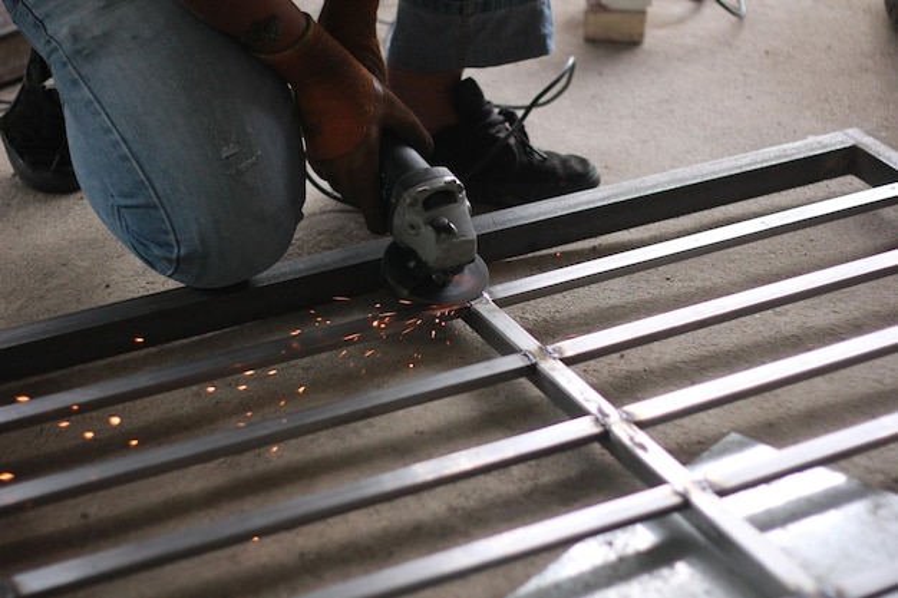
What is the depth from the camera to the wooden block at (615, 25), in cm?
227.3
